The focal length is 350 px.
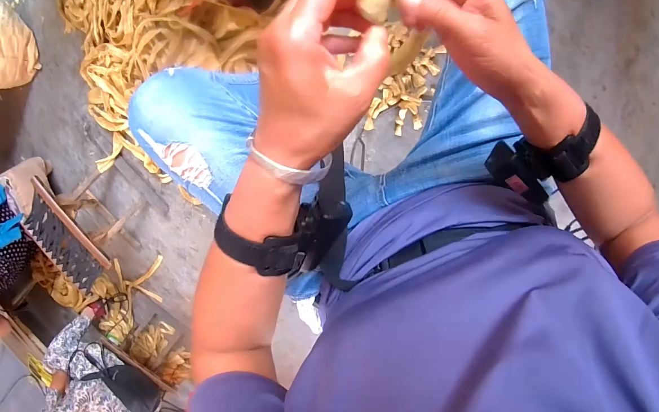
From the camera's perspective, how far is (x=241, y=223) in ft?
0.758

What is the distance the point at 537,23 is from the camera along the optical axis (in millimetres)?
321

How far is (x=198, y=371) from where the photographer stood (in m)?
0.268

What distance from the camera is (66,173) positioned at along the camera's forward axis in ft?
3.372

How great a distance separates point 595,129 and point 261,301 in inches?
11.93

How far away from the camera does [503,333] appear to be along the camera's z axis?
7.00 inches

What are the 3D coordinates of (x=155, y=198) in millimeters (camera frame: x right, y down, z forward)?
(-548, -12, 998)

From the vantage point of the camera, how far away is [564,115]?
0.209 metres

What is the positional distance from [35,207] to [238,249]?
3.057ft

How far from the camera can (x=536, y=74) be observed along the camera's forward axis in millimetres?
196

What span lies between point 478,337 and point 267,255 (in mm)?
153

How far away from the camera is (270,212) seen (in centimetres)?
22.4

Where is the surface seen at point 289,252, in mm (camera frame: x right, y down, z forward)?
(-29, 34, 248)

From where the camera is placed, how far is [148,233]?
1.105 meters

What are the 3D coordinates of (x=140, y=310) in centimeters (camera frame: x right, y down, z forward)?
(-81.7, 48.1, 130.9)

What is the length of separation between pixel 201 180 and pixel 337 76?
0.233m

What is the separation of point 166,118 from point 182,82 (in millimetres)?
44
